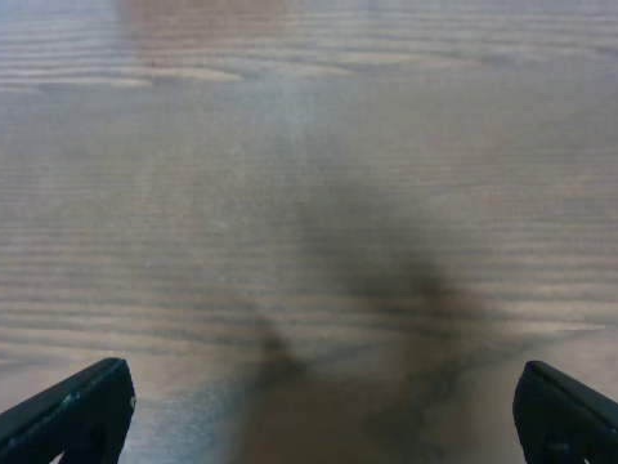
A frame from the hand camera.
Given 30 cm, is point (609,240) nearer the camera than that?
Yes.

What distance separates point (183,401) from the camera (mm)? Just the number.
177

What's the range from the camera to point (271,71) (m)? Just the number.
0.278

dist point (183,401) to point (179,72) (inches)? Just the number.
8.3

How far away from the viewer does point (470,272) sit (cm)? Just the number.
19.8

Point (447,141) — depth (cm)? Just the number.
24.0

